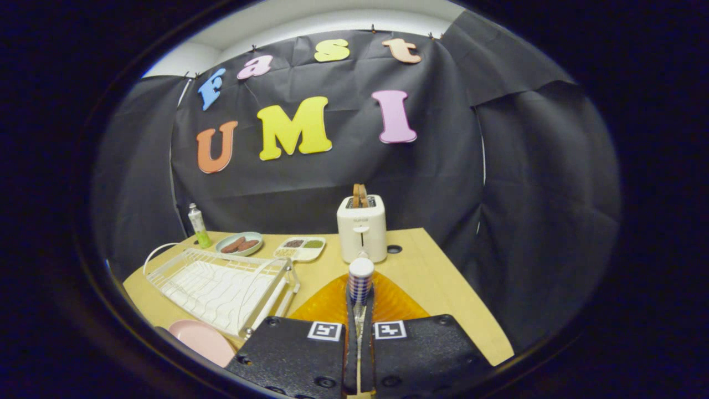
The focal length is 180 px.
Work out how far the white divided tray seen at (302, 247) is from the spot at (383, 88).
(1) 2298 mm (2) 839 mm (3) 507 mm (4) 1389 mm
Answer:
(2) 839 mm
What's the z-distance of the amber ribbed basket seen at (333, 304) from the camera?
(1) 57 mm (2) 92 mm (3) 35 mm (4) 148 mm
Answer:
(2) 92 mm
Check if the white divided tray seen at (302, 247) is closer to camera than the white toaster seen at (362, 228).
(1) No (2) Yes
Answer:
(1) No
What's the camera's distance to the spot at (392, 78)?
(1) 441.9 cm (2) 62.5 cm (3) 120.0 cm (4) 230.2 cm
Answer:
(2) 62.5 cm
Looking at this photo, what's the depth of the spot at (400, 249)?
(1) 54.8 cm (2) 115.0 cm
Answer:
(1) 54.8 cm
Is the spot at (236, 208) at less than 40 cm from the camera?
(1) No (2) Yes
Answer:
(1) No
